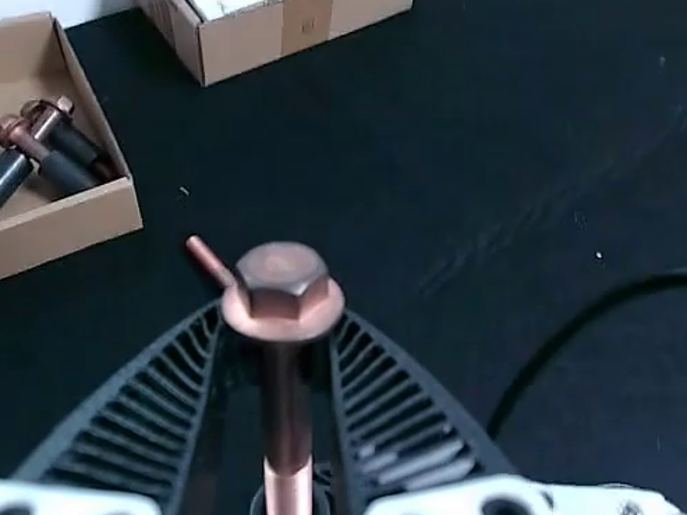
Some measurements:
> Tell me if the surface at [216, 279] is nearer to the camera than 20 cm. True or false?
false
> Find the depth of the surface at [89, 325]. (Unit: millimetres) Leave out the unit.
326
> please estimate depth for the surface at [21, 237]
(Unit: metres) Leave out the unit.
0.314
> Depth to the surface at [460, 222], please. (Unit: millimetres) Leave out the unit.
387
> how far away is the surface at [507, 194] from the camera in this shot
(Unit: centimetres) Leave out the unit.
40.3
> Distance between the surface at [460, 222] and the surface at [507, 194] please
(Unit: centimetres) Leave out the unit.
4.1
